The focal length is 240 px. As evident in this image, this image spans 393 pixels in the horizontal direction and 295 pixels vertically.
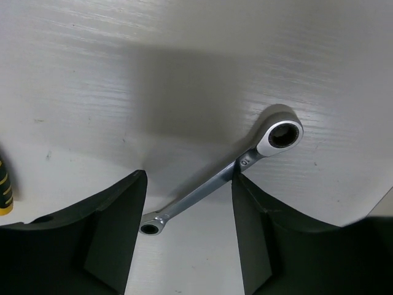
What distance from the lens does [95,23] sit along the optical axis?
0.329 ft

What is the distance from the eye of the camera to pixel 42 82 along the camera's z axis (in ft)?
0.382

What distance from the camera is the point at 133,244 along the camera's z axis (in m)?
0.122

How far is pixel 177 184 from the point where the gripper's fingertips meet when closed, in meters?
0.015

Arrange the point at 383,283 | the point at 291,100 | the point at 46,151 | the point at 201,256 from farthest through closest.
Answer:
the point at 201,256 > the point at 46,151 > the point at 291,100 > the point at 383,283

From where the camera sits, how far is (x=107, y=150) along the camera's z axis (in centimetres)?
14.2

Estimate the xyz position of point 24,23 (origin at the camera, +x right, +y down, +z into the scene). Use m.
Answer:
(-0.072, -0.053, 0.100)

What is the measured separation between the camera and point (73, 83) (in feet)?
0.383

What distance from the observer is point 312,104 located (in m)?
0.124

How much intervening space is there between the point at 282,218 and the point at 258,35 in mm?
76

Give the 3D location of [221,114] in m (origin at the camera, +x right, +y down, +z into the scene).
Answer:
(0.013, -0.019, 0.128)

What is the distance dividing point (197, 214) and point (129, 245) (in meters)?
0.074

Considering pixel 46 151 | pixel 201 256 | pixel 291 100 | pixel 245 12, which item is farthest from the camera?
pixel 201 256

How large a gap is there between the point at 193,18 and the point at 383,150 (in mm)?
132

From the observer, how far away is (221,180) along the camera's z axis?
0.498ft

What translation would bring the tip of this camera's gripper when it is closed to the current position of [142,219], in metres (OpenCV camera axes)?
(-0.034, 0.035, 0.030)

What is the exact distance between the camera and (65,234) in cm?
6.0

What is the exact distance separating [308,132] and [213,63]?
6.7 cm

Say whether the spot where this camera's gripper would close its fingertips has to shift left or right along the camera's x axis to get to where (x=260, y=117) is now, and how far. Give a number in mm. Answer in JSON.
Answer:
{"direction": "right", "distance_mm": 40}

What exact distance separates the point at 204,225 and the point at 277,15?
0.148m

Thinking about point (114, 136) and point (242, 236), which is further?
point (114, 136)

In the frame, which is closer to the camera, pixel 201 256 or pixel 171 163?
pixel 171 163

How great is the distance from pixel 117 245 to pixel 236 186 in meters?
0.064

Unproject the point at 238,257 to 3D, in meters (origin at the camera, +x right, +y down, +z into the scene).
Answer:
(0.038, 0.098, 0.220)

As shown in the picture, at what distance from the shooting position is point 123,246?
0.346 ft

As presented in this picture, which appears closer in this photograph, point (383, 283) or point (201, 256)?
point (383, 283)

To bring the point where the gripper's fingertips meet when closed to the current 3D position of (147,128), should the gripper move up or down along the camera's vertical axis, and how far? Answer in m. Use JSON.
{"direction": "up", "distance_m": 0.029}
